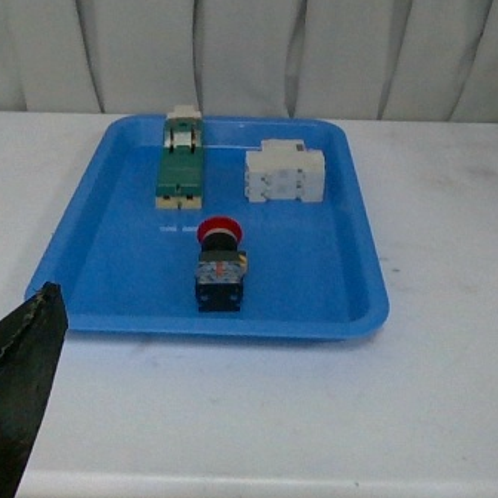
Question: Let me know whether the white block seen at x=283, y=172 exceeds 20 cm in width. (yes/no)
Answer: no

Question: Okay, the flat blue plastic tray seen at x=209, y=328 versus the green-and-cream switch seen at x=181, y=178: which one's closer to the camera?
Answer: flat blue plastic tray

